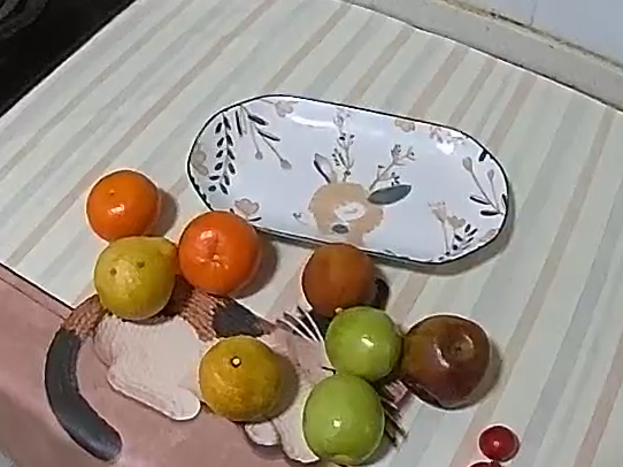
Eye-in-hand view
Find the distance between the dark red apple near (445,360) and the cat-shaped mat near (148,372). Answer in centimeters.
22.2cm

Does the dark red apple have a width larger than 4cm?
Yes

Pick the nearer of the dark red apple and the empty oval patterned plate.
The dark red apple

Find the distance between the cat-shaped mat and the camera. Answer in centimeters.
52.8cm

